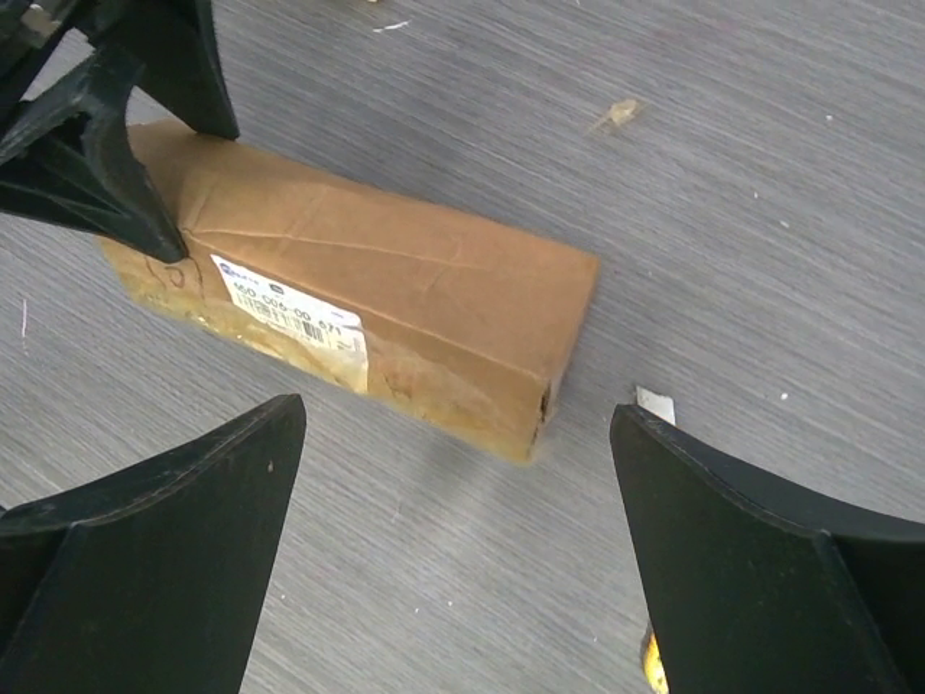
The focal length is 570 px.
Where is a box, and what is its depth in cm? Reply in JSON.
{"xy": [438, 311], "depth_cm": 21.3}
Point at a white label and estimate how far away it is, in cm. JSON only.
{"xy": [297, 314], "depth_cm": 23.7}
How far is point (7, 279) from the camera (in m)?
0.359
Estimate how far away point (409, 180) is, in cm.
32.9
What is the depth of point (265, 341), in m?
0.264
